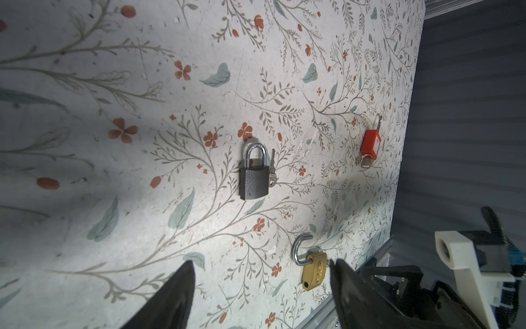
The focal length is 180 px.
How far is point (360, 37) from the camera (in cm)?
30.6
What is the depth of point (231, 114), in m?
0.16
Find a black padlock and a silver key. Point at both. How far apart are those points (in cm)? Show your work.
Black padlock: pixel (253, 175), depth ≈ 17.3 cm
Silver key: pixel (274, 176), depth ≈ 21.1 cm
Gap in the image plane ≈ 2.3 cm
Depth gap = 21.1 - 17.3 = 3.8 cm
Distance = sqrt(gap in the image plane^2 + depth gap^2) = sqrt(2.3^2 + 3.8^2) = 4.4 cm
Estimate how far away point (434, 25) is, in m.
0.60
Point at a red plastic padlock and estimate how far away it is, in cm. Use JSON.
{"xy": [369, 149], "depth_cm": 35.8}
